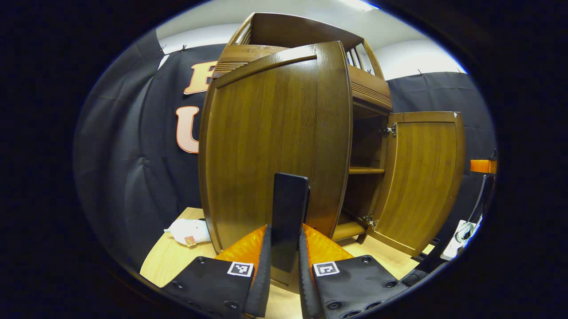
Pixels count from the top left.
From the viewpoint, the shoe cabinet at <368, 95> is farther than point <264, 231> by approximately 8 inches.
Of the two, point <383, 212> and point <194, 110>, the one nearest the camera is point <383, 212>.
The range from the camera to the shelf at <366, 170> is 15 inches.
Of point <286, 75> and point <265, 259>, the lower depth value goes to point <265, 259>.
From the shoe cabinet at <368, 95> to the shelf at <366, 170> it is 10 inches.
Comparing point <339, 100> with point <193, 185>, the object at greater depth is point <193, 185>.
The actual distance between point <383, 212> and point <264, 231> is close to 19 inches.
